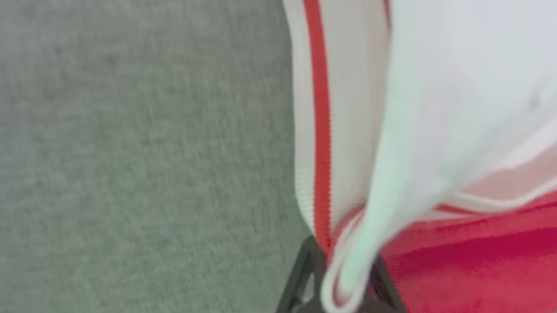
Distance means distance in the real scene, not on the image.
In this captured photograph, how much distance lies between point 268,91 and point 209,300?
6.5cm

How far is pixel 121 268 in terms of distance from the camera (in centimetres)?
12.5

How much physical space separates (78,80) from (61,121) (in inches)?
0.46

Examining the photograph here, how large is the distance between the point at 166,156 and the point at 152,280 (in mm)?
37

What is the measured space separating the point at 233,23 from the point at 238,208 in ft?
0.164

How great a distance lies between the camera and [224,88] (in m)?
0.115

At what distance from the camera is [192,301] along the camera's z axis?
0.127 meters

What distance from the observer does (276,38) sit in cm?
11.3

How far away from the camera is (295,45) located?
10.5cm

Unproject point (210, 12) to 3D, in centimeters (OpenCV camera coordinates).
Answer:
(-1.7, -3.7, 11.3)

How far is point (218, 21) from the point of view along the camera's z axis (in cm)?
11.3

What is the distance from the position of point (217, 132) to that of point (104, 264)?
50mm

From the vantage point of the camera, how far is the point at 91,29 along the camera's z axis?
0.114 metres

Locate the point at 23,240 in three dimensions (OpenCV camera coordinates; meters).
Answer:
(-0.070, 0.023, 0.123)

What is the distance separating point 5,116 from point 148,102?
37mm

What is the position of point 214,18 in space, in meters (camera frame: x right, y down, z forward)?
(-0.016, -0.036, 0.113)

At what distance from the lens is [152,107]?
11.6cm

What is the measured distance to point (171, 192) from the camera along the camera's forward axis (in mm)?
120
